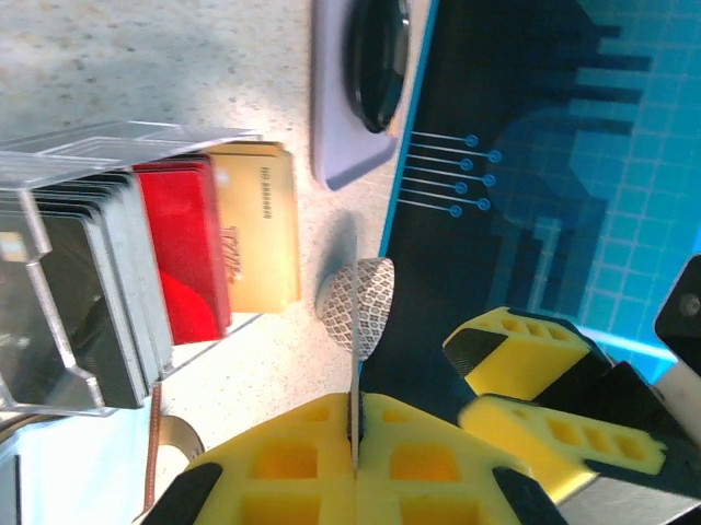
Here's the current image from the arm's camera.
For this image, determine the depth of the surface at (662,223).
575 mm

Find the depth of the surface at (6,372).
166 mm

i need the depth for the surface at (668,57)
562 mm

From this vantage point, how far off is the surface at (530,32)?
623 mm

Let me check the distance from the surface at (6,372) to the surface at (530,32).
719 mm

Check: the surface at (254,249) nearer than 100 mm to camera? Reply YES or NO.
NO

Checking: how far is the surface at (128,126) from my camera right now?
196 mm

